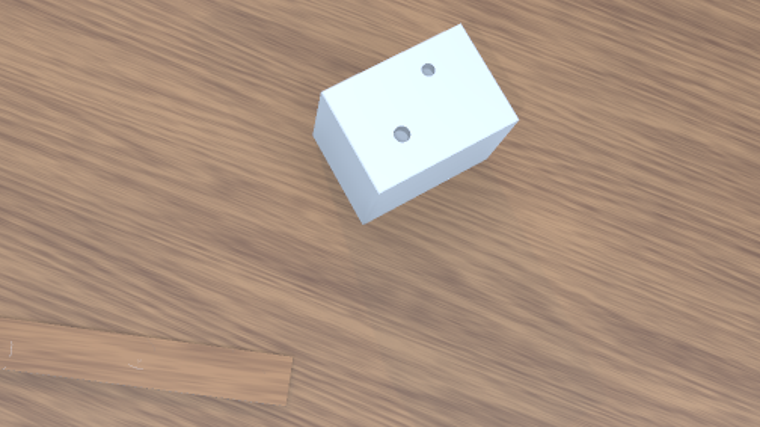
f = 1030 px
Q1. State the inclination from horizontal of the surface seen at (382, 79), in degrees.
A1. 0

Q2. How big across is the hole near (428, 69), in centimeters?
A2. 0.6

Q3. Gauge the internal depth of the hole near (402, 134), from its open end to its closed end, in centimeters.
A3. 0.7

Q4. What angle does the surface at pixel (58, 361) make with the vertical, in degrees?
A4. 90

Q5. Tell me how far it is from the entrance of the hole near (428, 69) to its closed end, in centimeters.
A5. 0.6

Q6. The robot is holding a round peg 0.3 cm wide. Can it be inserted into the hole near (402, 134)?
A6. Yes.

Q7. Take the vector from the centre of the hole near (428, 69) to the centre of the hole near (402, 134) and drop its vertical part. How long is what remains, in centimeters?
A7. 2.9

